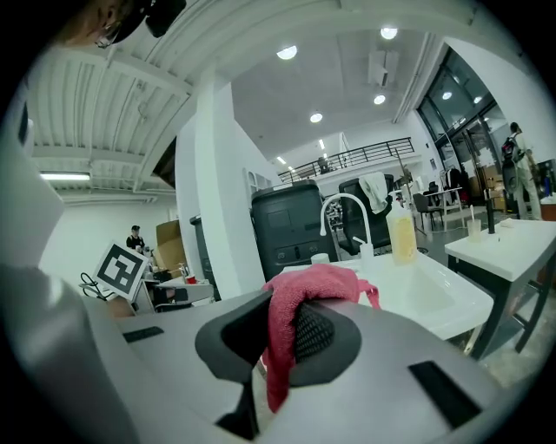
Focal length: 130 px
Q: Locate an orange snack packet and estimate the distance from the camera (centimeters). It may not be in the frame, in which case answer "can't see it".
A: can't see it
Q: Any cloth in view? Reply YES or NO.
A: YES
